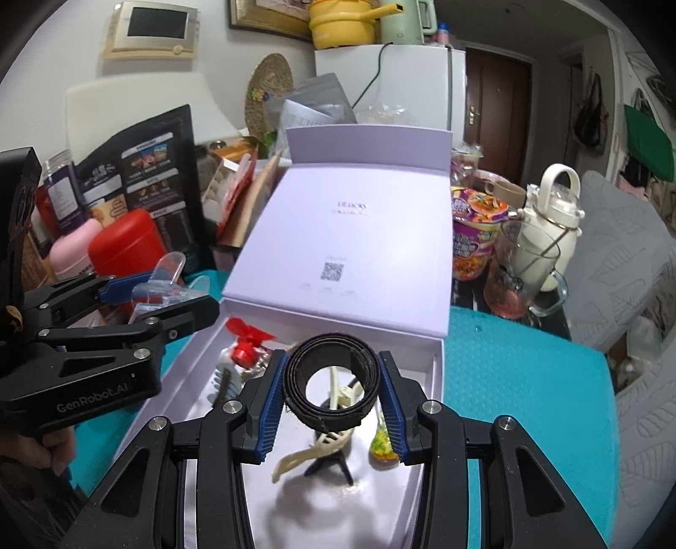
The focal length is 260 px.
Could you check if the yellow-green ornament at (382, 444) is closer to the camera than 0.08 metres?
No.
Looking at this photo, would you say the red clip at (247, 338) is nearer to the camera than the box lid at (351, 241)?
Yes.
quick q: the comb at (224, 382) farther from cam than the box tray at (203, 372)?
No.
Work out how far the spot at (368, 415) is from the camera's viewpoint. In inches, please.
About 8.2 inches.
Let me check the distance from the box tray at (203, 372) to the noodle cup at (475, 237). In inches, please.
About 14.0 inches.
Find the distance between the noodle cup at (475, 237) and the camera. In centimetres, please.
About 29.4 centimetres.
